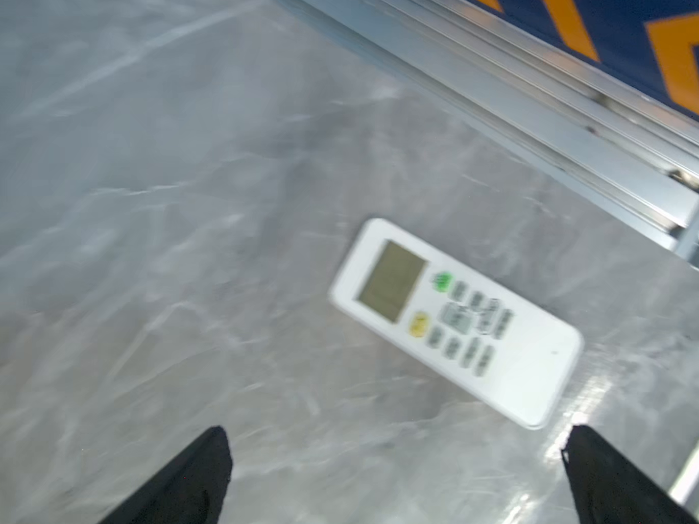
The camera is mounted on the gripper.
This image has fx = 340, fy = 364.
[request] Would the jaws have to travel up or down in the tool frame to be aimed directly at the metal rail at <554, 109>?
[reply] In the gripper's frame, the vertical direction toward the metal rail at <554, 109> is up.
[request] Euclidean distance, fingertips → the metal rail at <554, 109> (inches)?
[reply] The gap between the jaw tips and the metal rail at <554, 109> is about 8.5 inches.
